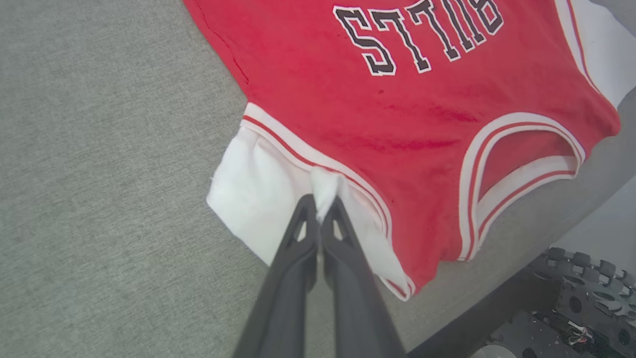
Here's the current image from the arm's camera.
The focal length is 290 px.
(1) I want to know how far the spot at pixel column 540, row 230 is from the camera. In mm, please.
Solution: 239
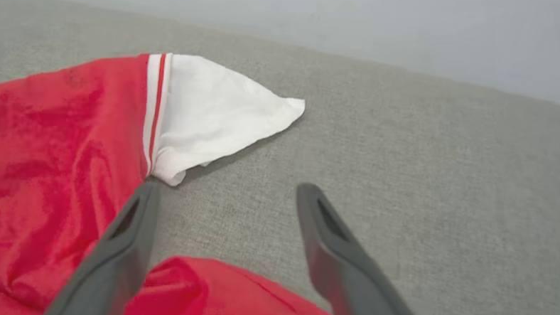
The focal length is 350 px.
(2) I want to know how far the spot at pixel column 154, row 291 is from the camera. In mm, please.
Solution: 158
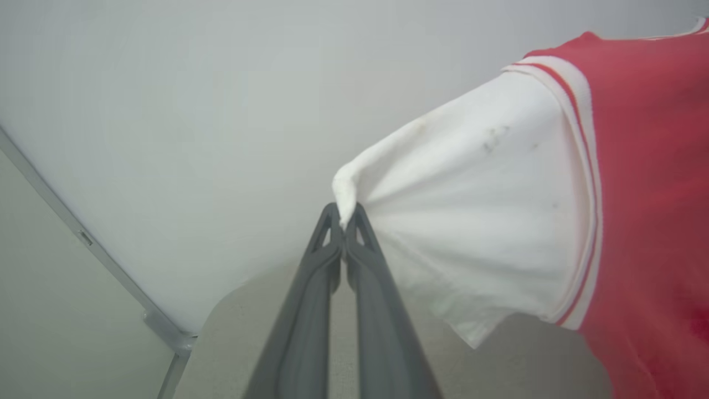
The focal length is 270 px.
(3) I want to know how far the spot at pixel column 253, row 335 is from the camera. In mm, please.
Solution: 438
